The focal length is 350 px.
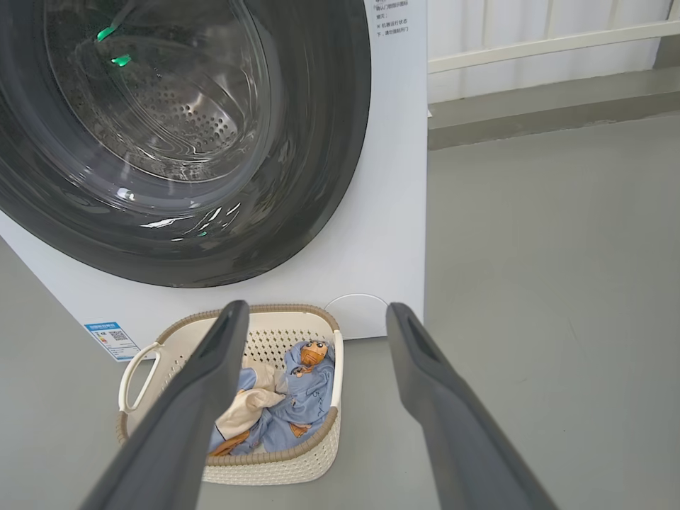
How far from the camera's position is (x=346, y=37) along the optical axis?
0.27 metres

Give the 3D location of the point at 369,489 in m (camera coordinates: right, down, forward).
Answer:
(0.036, 0.288, 0.428)

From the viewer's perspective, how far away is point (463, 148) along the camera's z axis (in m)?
1.09

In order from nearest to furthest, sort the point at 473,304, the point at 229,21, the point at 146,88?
1. the point at 229,21
2. the point at 146,88
3. the point at 473,304

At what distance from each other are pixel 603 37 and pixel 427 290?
3.104ft

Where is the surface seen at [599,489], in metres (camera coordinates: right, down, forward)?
(0.290, 0.261, 0.402)

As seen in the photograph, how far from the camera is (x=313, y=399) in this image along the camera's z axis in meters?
0.44

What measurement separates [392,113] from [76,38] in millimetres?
337

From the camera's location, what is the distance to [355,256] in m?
0.47

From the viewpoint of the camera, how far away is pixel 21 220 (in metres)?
0.38

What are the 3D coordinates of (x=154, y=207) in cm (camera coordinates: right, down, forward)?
(-23.3, -5.9, 41.8)

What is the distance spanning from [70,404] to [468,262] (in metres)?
0.79

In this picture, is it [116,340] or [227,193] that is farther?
[116,340]

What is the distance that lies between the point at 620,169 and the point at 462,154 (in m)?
0.37

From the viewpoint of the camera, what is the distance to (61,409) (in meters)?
0.56

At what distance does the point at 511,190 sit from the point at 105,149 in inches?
33.39

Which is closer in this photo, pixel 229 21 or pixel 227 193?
pixel 229 21

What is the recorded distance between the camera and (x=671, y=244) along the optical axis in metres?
0.67

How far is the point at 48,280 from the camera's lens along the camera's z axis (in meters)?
0.48

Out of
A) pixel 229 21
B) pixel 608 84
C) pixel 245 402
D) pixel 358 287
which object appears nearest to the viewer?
pixel 229 21

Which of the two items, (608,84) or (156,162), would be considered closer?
(156,162)

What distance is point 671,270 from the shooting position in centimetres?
62.5

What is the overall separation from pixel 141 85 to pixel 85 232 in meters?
0.19
